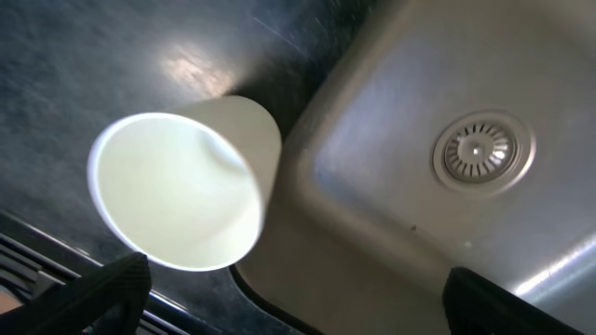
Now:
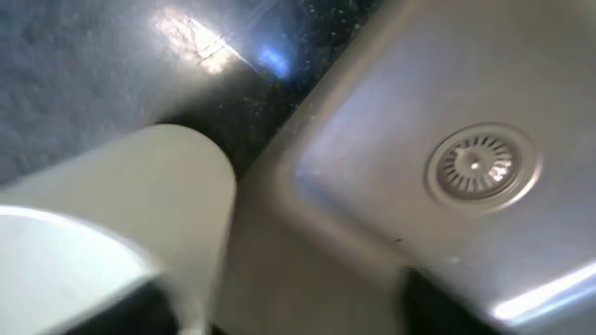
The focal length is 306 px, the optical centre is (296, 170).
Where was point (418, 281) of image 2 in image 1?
on the gripper
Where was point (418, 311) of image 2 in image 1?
on the gripper
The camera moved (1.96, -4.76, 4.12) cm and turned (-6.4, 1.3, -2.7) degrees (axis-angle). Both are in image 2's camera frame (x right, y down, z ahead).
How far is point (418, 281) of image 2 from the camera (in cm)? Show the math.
Same point in image 1: it moves with the camera, so can't triangulate
Depth: about 8.9 cm
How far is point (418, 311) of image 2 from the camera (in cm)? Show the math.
Same point in image 1: it moves with the camera, so can't triangulate
Depth: about 8.8 cm
